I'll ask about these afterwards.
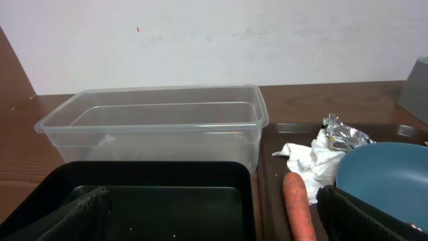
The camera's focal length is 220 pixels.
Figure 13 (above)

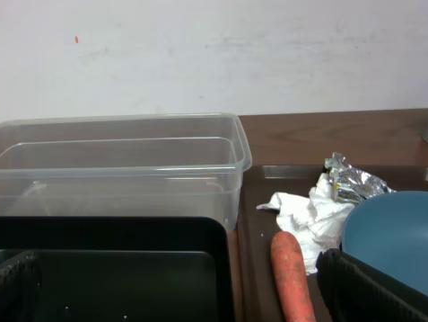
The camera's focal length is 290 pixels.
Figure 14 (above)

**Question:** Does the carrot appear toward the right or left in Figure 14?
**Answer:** right

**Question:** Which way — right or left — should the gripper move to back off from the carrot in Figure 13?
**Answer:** left

